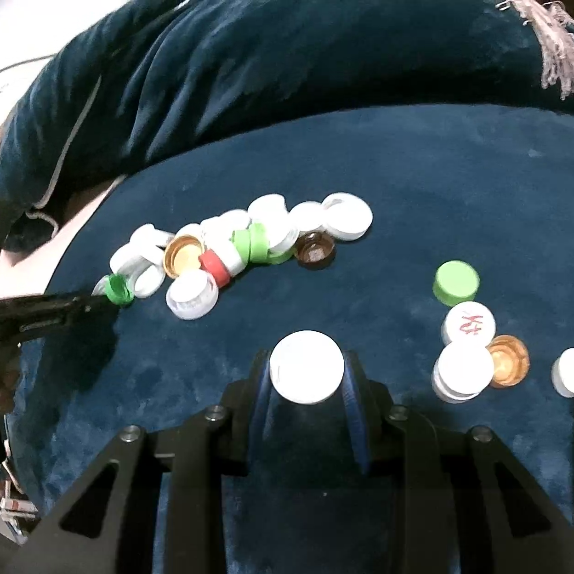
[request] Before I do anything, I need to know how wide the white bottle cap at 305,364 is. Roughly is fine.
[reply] Approximately 3 centimetres.
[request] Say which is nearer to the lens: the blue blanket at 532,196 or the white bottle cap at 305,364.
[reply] The white bottle cap.
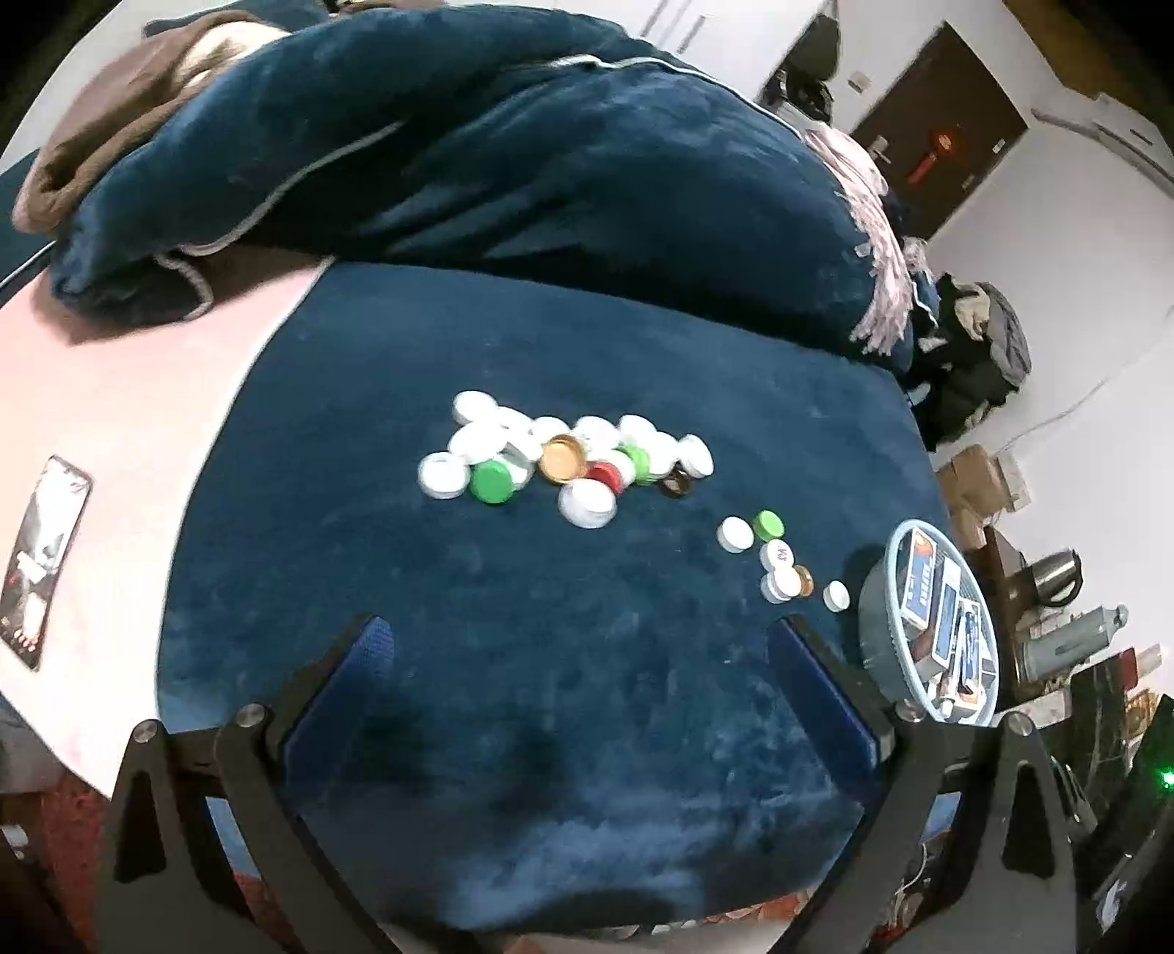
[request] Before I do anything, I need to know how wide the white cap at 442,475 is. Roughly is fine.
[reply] Approximately 4 centimetres.
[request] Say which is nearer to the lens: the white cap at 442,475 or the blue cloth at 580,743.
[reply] The blue cloth.
